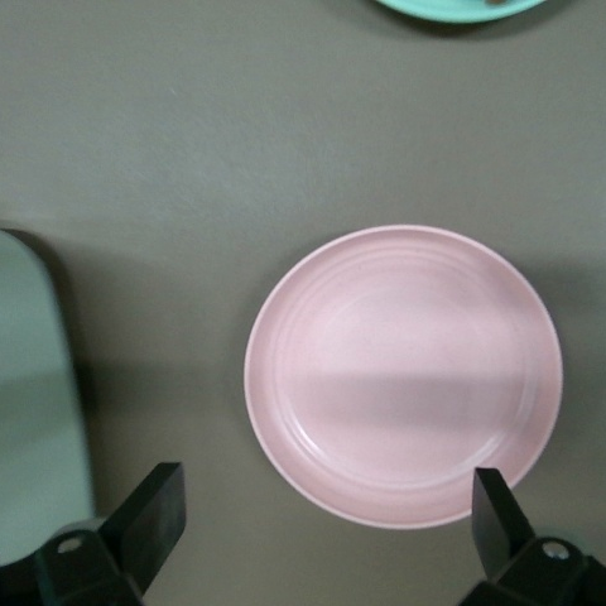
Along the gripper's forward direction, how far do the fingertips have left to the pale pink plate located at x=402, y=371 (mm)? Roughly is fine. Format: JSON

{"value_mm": 166}

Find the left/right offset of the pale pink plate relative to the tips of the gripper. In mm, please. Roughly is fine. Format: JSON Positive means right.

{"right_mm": 38}

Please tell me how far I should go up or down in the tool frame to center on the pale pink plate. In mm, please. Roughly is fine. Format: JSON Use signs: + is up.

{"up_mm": 5}

